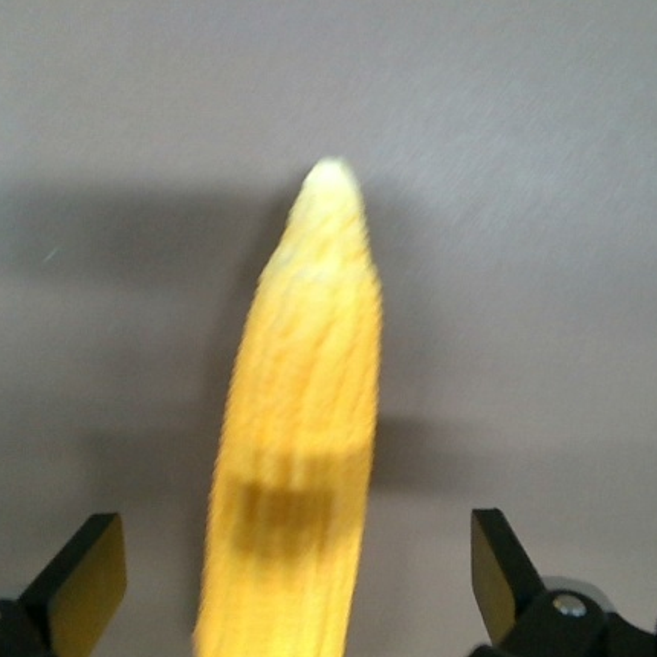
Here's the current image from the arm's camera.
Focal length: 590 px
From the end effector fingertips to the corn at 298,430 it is 1.0 in.
